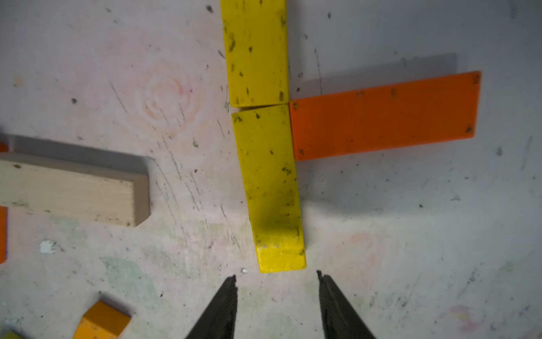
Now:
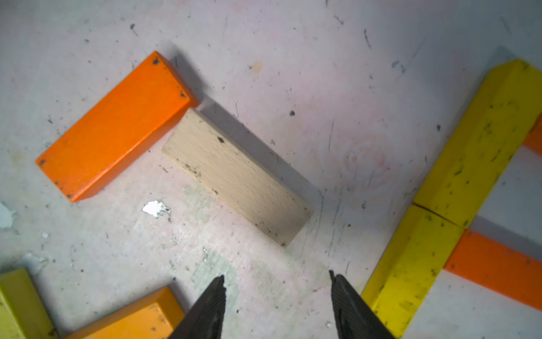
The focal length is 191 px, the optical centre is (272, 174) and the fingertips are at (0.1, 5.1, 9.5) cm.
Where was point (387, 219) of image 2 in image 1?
[227, 143]
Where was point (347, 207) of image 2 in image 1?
[181, 155]
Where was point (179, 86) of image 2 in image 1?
out of view
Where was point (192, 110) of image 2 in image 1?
out of view
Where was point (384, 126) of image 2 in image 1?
[156, 50]
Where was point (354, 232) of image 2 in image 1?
[206, 174]
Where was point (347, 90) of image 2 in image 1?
[99, 40]
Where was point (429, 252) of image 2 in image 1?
[266, 152]
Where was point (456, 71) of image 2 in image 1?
out of view
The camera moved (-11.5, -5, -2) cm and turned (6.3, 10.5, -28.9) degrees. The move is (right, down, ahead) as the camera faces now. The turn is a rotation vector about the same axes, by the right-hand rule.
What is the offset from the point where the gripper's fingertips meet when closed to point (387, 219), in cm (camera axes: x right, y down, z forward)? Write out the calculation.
Same point in image 1: (227, 143)
Lens distortion: small
With the camera's turn undone = (227, 143) rotated by (-6.3, -10.5, 28.9) degrees = (207, 135)
Parallax in x = 207 - 387 = -180 px
Pixels from centre = 207 - 272 = -65 px
Depth = (focal length * move right - pixels from centre * move ahead) / parallax = (191 * (-11.5) - (-65) * (-2)) / (-180) = (-2196.5 - 130) / (-180) = -2326.5 / (-180) = 12.9 cm
Right of the camera: about 7.7 cm
Down from the camera: about 2.8 cm
Offset = (right, down, depth) - fingertips = (7.7, 2.8, 12.9) - (0.1, 5.1, 9.5) = (7.6, -2.3, 3.4) cm
Between the fingers? no
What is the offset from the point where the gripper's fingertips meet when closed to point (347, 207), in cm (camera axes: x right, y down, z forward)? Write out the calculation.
Same point in image 1: (181, 155)
Lens distortion: small
With the camera's turn undone = (181, 155) rotated by (-6.3, -10.5, 28.9) degrees = (155, 120)
Parallax in x = 155 - 347 = -192 px
Pixels from centre = 155 - 272 = -117 px
Depth = (focal length * move right - pixels from centre * move ahead) / parallax = (191 * (-11.5) - (-117) * (-2)) / (-192) = (-2196.5 - 234) / (-192) = -2430.5 / (-192) = 12.7 cm
Right of the camera: about 4.9 cm
Down from the camera: about 2.0 cm
Offset = (right, down, depth) - fingertips = (4.9, 2.0, 12.7) - (0.1, 5.1, 9.5) = (4.8, -3.1, 3.2) cm
Between the fingers? no
